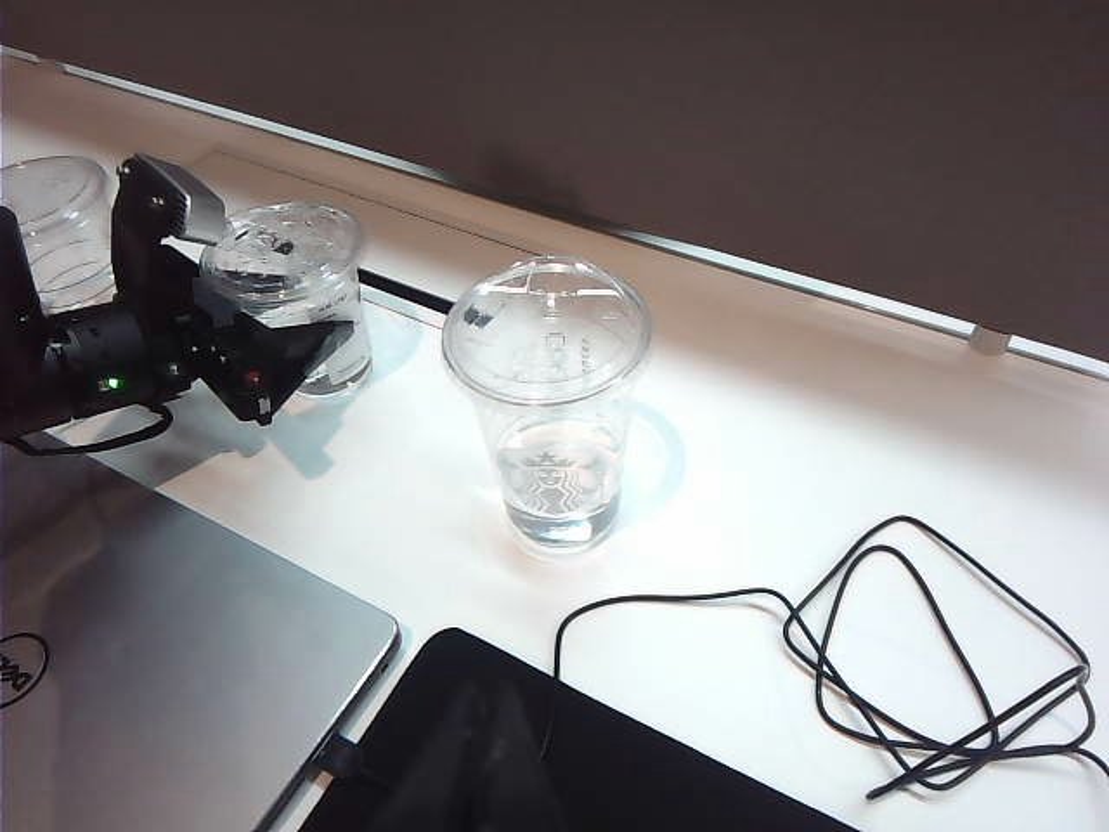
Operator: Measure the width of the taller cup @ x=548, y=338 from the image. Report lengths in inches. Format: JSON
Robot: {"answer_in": 3}
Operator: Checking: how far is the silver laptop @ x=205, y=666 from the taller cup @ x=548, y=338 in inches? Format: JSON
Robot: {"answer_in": 9}
